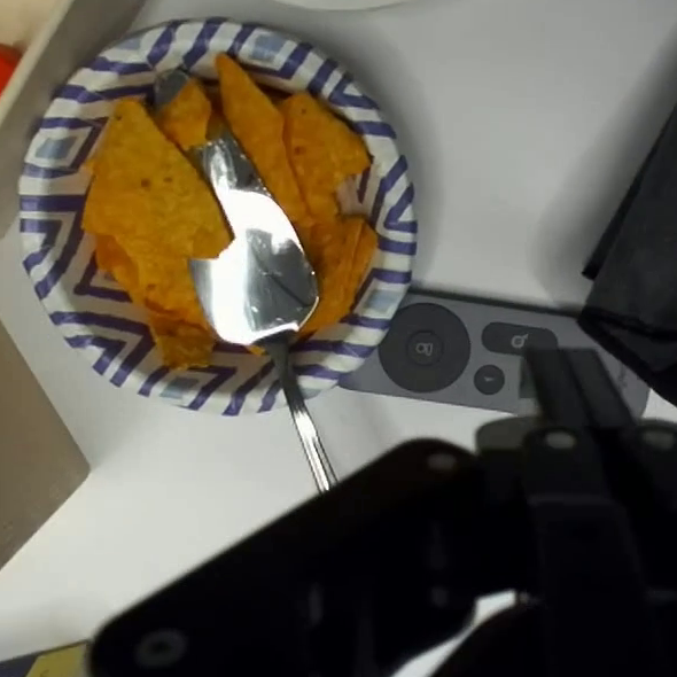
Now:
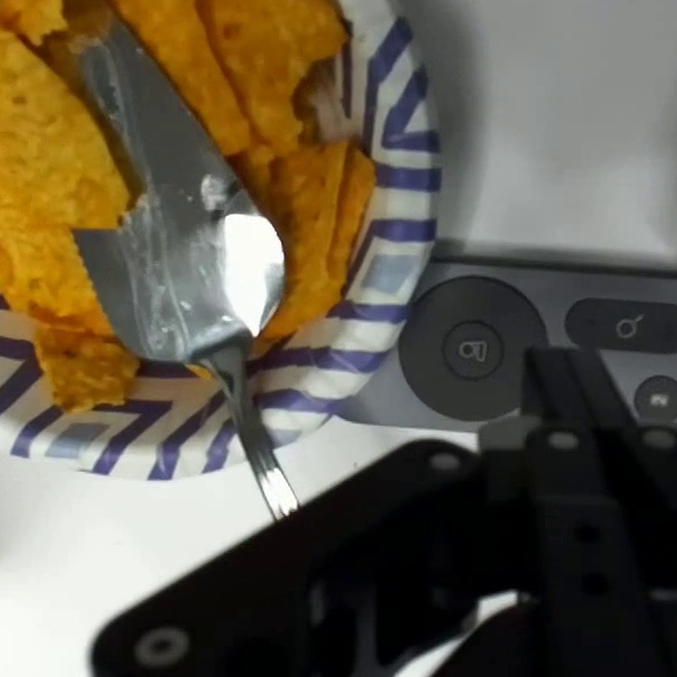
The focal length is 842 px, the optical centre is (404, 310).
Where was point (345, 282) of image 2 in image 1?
[353, 303]
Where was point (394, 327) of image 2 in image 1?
[381, 332]
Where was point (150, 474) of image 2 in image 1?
[225, 411]
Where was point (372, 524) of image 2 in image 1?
on the gripper
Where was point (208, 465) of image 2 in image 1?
[262, 407]
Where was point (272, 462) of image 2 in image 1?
[303, 408]
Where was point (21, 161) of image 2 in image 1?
[161, 214]
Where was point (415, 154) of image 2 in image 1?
[403, 233]
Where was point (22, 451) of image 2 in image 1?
[145, 392]
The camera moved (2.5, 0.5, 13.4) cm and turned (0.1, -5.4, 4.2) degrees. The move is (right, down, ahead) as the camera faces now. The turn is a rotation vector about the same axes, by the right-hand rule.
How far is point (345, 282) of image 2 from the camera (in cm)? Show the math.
Same point in image 1: (353, 303)
Lens distortion: small
With the camera's turn undone = (353, 303) rotated by (-0.1, 5.4, -4.2) degrees = (432, 305)
Shift in x = 432 - 345 = 87 px
Pixels from centre = 432 - 404 = 28 px
Depth = (focal length × move right - pixels from centre × move ahead) / shift = (842 × 2.5 - 28 × 13.4) / 87 = (2105 - 375.2) / 87 = 1729.8 / 87 = 19.9 cm
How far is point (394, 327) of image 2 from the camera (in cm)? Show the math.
Same point in image 1: (381, 332)
Lens distortion: small
With the camera's turn undone = (381, 332) rotated by (-0.1, 5.4, -4.2) degrees = (462, 332)
Shift in x = 462 - 394 = 68 px
Pixels from centre = 462 - 404 = 58 px
Depth = (focal length × move right - pixels from centre × move ahead) / shift = (842 × 2.5 - 58 × 13.4) / 68 = (2105 - 777.2) / 68 = 1327.8 / 68 = 19.5 cm
